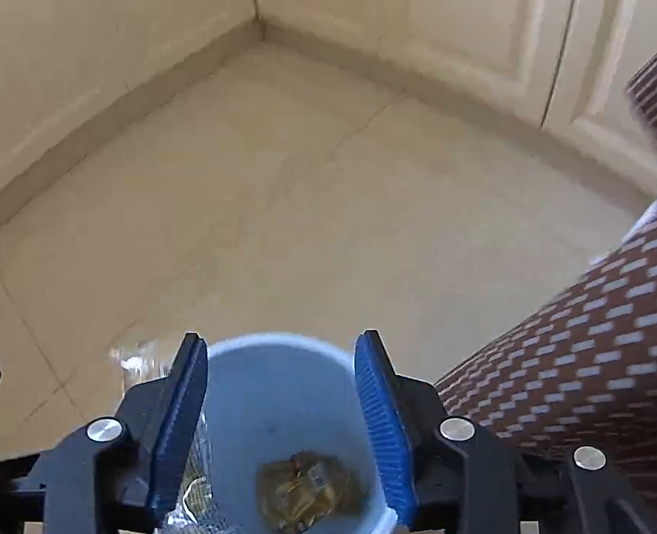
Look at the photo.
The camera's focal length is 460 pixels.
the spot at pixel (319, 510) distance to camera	50.4 cm
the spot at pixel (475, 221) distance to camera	81.5 cm
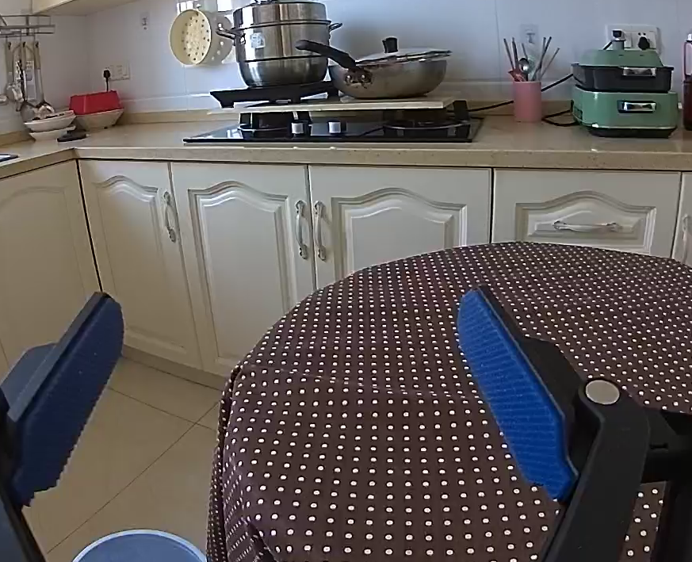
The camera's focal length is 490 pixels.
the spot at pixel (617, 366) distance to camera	39.2 cm
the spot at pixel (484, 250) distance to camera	66.0 cm
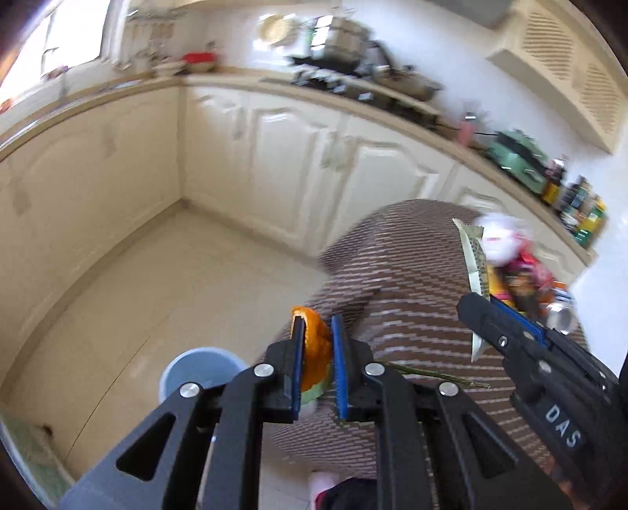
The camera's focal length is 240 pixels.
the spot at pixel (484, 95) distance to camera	76.9 cm
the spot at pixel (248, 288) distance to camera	102.3 cm
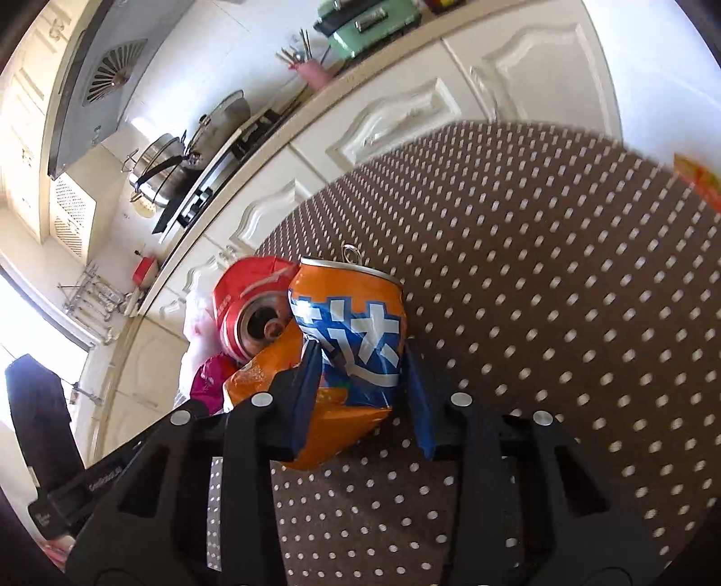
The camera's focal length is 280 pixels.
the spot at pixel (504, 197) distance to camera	14.4 cm
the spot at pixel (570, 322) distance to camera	8.7 cm
